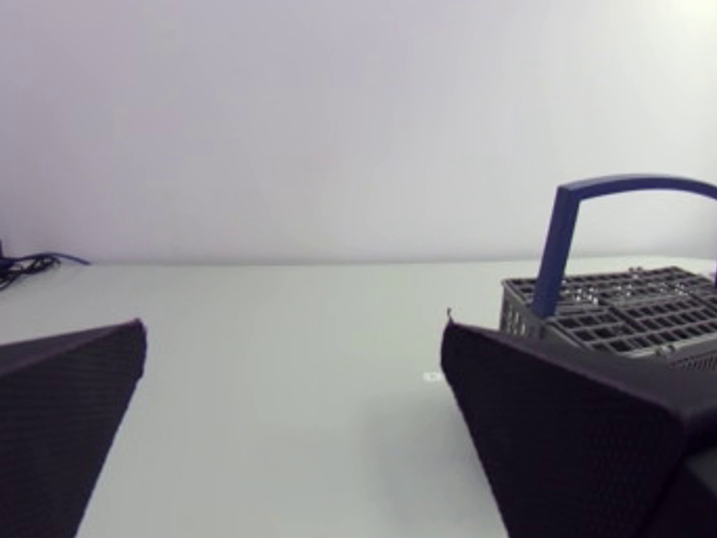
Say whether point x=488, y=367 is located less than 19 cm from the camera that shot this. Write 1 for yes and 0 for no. 1
